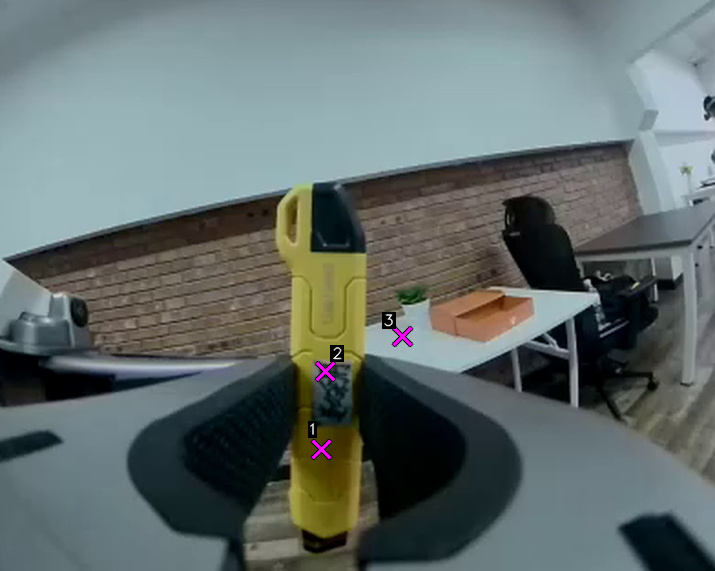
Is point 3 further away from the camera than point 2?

yes

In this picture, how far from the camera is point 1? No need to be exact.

119 millimeters

